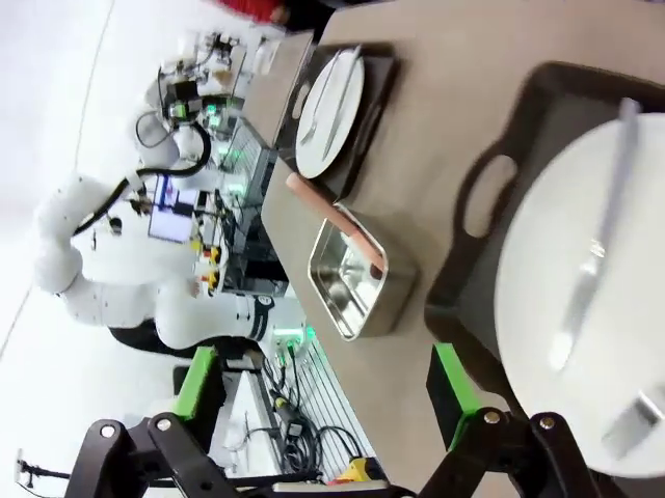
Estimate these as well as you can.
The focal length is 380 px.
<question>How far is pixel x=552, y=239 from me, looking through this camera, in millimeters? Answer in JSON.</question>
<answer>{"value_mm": 266}</answer>
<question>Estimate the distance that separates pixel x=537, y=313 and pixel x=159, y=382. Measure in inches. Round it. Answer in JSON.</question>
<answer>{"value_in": 156}</answer>
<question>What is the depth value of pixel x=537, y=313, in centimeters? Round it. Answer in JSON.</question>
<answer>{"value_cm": 27}</answer>
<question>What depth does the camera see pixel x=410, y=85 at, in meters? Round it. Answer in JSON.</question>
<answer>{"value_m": 0.50}</answer>
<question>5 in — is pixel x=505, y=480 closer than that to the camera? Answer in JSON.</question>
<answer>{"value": false}</answer>
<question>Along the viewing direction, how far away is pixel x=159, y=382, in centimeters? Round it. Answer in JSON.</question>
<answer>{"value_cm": 345}</answer>
